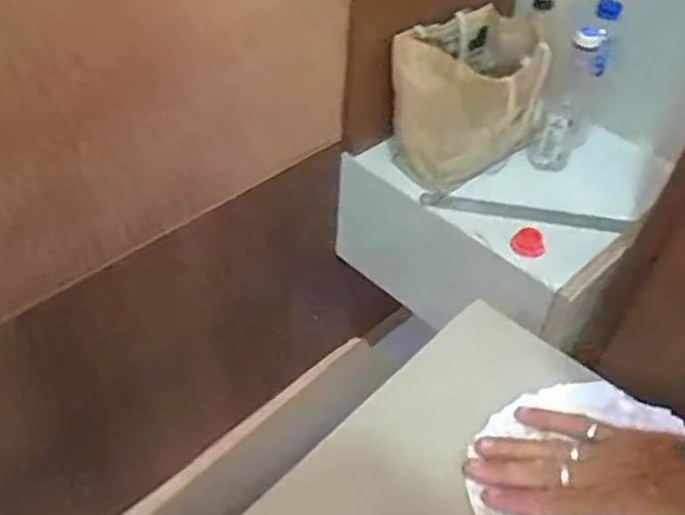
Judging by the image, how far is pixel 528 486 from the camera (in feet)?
1.483

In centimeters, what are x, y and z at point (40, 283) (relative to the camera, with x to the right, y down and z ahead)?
(-31.3, 2.7, 71.5)

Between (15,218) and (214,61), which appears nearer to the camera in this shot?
(15,218)

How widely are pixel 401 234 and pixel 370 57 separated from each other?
0.255 meters

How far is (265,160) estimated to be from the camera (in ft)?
2.862

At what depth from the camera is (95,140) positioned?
0.695 metres

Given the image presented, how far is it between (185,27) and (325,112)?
0.809ft

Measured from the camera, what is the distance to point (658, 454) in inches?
17.67

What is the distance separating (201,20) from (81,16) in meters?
0.133

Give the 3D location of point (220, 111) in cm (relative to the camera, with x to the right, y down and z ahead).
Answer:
(-14.1, -16.9, 79.8)

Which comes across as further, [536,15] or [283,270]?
[283,270]

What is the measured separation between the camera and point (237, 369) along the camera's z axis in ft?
3.688

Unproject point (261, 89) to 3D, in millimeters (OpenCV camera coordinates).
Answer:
(-96, -199, 818)

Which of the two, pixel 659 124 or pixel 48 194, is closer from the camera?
pixel 48 194

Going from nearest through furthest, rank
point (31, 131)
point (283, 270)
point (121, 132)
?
point (31, 131), point (121, 132), point (283, 270)

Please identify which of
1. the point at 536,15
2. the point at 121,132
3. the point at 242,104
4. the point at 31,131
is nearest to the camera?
the point at 31,131

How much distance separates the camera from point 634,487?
43.4 centimetres

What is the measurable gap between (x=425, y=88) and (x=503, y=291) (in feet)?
1.136

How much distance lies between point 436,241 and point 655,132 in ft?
1.151

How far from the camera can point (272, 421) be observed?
513mm

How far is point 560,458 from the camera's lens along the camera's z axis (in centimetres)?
46.2

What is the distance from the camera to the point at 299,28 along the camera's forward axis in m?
0.801

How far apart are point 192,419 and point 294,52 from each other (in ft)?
2.003
